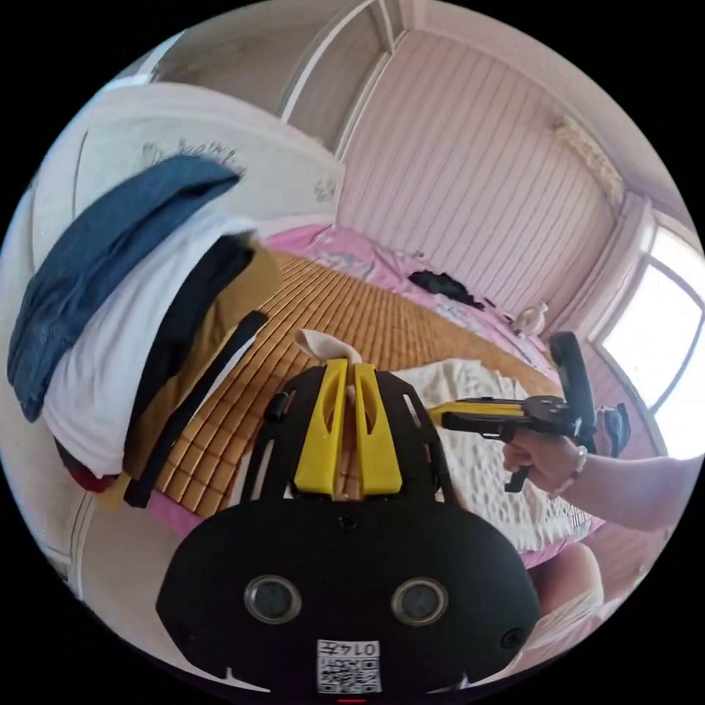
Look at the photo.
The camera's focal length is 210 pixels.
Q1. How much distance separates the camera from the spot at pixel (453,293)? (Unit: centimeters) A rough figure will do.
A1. 118

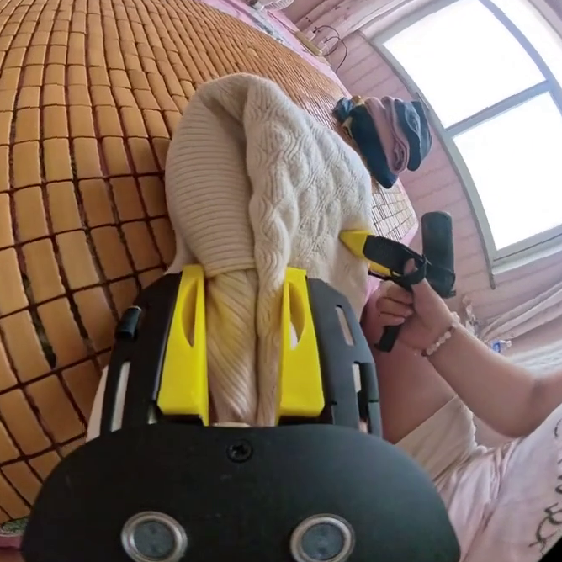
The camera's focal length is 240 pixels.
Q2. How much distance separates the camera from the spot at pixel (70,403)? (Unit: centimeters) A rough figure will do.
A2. 9

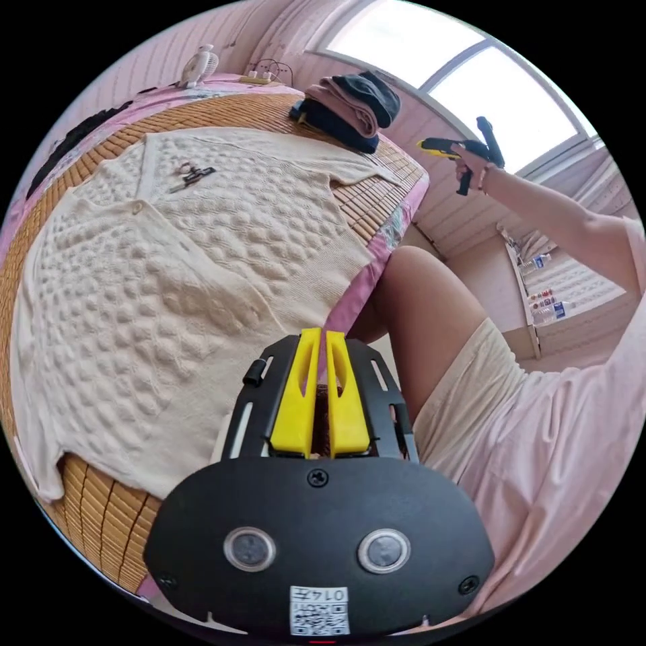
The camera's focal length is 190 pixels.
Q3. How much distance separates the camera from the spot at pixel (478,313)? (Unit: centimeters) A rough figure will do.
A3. 25

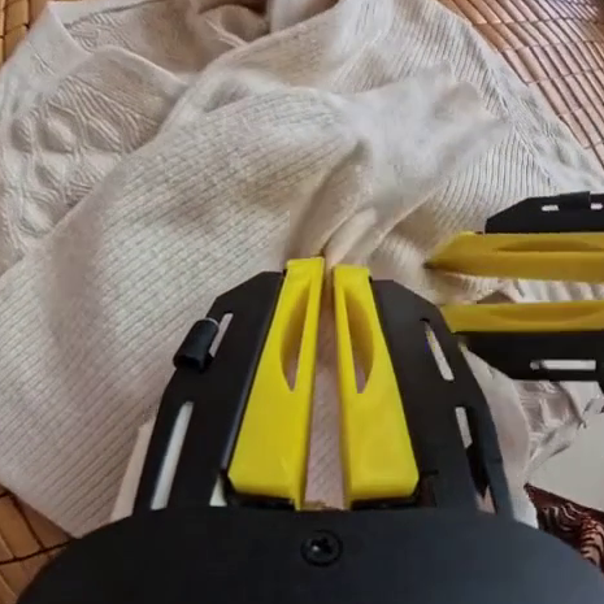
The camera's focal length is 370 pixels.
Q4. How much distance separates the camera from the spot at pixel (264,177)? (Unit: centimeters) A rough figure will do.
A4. 17

